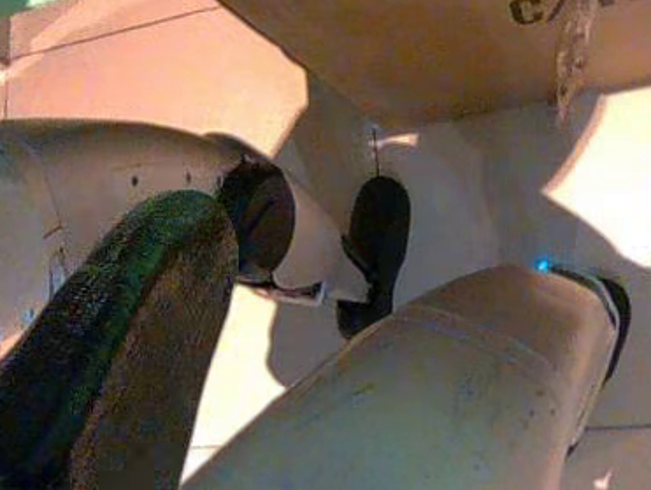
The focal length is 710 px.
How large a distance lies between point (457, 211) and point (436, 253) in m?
0.049

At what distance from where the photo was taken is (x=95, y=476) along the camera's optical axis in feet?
0.222

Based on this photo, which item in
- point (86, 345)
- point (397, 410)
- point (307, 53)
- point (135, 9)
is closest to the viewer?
point (86, 345)

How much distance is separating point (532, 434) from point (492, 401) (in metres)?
0.014

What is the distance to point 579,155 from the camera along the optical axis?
676 millimetres

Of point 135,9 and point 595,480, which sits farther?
point 135,9

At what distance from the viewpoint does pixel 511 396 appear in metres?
0.184

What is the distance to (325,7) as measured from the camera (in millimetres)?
445

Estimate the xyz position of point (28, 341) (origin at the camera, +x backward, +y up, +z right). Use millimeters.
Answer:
(-71, -9, -28)

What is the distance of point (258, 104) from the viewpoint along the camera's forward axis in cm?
83.1

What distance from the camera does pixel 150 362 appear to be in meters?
0.078

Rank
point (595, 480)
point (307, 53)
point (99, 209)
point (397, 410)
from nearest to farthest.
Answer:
point (397, 410)
point (99, 209)
point (307, 53)
point (595, 480)

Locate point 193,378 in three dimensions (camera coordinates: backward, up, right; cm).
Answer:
(-9.5, -1.7, -1.6)

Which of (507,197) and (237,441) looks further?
(507,197)

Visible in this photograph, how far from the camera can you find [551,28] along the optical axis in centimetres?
50.8

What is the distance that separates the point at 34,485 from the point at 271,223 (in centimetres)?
39.5

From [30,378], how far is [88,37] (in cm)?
99.7

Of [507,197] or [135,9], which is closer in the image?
[507,197]

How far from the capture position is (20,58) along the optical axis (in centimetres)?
103.8

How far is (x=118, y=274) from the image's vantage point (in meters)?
0.079

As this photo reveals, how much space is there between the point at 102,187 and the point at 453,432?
0.747 ft

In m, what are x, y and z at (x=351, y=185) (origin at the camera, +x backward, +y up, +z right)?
(-0.771, 0.065, 0.029)

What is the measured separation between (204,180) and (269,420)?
0.261 meters
